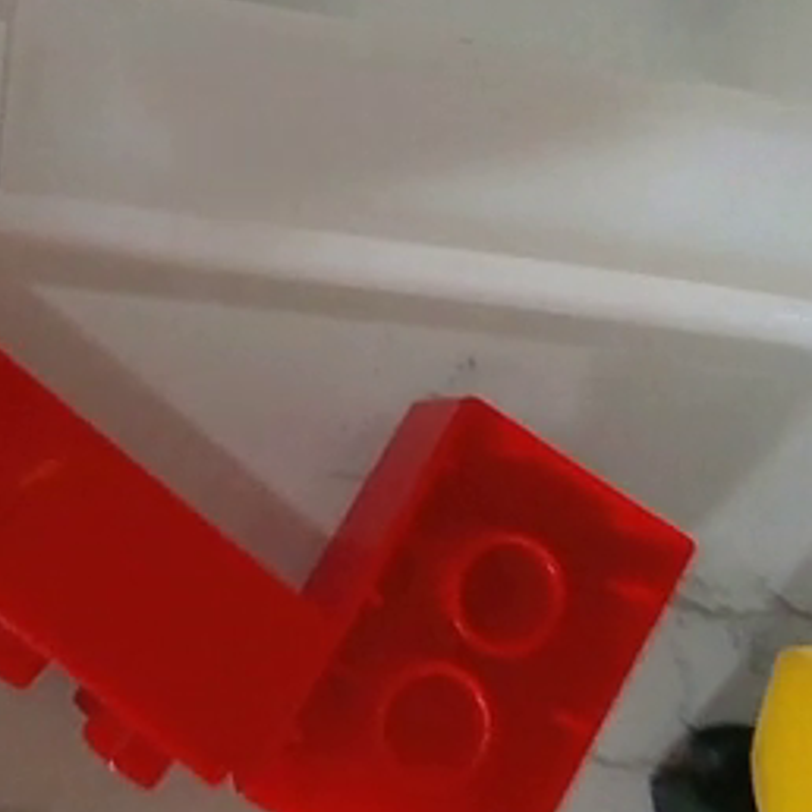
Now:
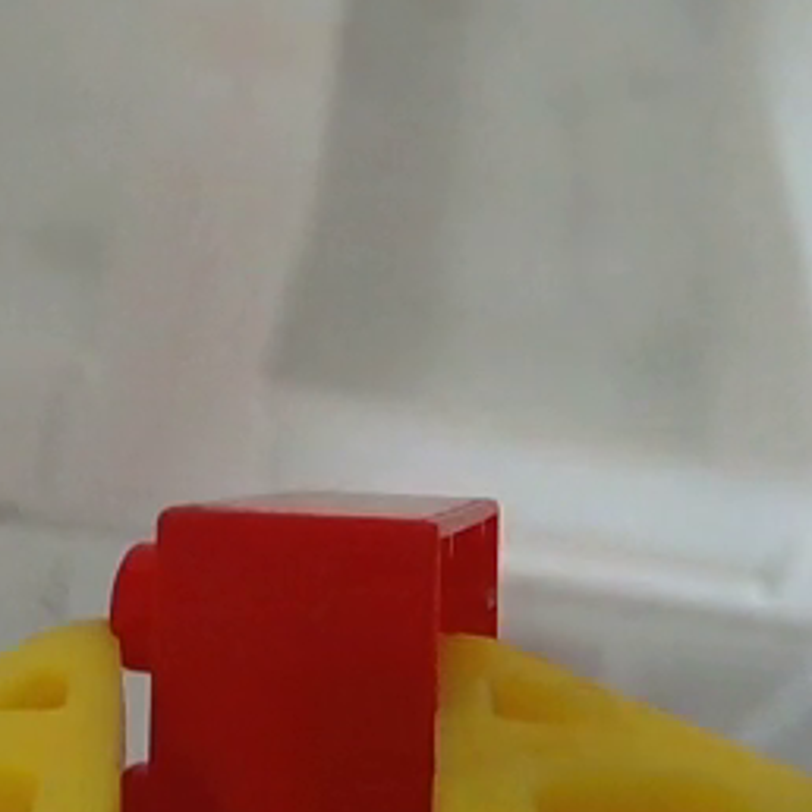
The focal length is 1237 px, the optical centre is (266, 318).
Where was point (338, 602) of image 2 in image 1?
moved
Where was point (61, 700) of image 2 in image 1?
on the gripper
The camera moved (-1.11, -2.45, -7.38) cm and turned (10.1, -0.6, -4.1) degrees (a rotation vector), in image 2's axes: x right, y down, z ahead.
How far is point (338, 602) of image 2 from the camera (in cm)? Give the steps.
Match in image 1: it moved, so can't triangulate
Depth by eye ≈ 7.6 cm
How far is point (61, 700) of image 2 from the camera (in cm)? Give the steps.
Match in image 1: it moves with the camera, so can't triangulate
Depth by eye ≈ 8.0 cm
